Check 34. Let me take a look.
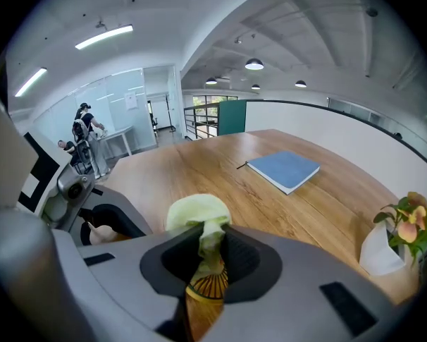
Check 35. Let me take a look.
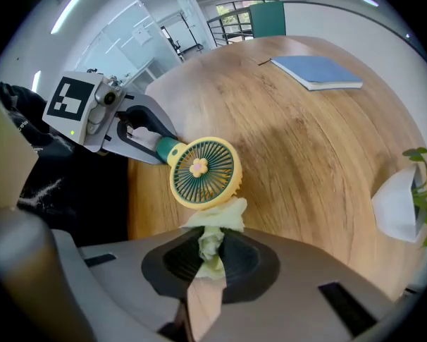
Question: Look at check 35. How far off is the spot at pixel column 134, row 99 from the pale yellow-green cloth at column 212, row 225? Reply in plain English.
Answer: The pale yellow-green cloth at column 212, row 225 and the spot at pixel column 134, row 99 are 20.4 cm apart.

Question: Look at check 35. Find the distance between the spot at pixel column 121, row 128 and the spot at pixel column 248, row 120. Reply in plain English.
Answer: A string stretched from the spot at pixel column 121, row 128 to the spot at pixel column 248, row 120 would measure 19.0 cm.

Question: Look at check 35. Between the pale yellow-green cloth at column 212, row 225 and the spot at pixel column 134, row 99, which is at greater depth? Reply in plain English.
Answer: Of the pale yellow-green cloth at column 212, row 225 and the spot at pixel column 134, row 99, the one with the larger depth is the spot at pixel column 134, row 99.

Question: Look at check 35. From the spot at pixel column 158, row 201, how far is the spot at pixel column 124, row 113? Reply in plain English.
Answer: The distance from the spot at pixel column 158, row 201 to the spot at pixel column 124, row 113 is 14.8 cm.

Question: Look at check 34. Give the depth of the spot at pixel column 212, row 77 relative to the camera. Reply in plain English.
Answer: In camera coordinates, the spot at pixel column 212, row 77 has a depth of 413.4 cm.

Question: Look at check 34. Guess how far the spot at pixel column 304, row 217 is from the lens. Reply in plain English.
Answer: The range from the camera to the spot at pixel column 304, row 217 is 15.3 cm.

